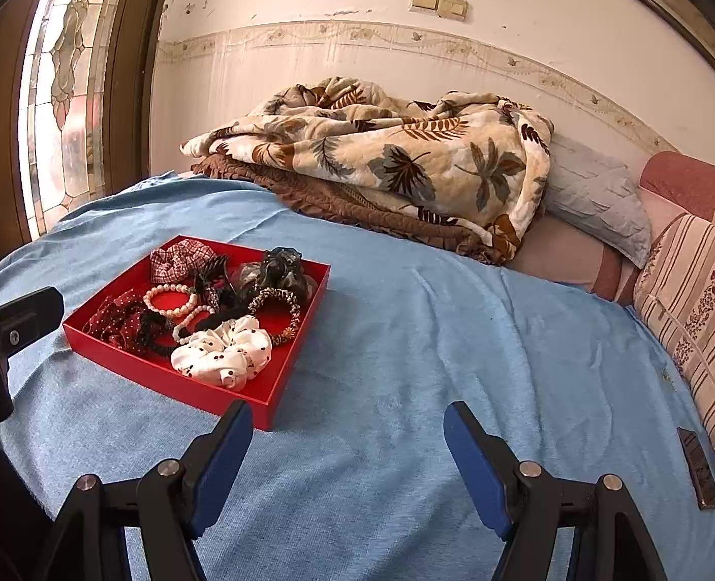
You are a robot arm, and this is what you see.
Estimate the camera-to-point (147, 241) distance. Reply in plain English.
From the lens, point (147, 241) is about 43.8 centimetres away.

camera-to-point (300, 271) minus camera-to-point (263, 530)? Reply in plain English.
Compared with point (263, 530), point (300, 271) is farther from the lens by 19.8 centimetres.

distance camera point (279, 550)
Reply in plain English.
Point (279, 550) has a depth from the camera of 14.0 centimetres.

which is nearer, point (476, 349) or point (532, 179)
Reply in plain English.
For point (476, 349) versus point (532, 179), closer to the camera is point (476, 349).

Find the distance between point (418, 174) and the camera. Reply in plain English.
Point (418, 174) lies at roughly 58.7 centimetres from the camera.

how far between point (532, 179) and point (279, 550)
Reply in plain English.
The real-world distance between point (532, 179) and point (279, 550) is approximately 69.6 centimetres.

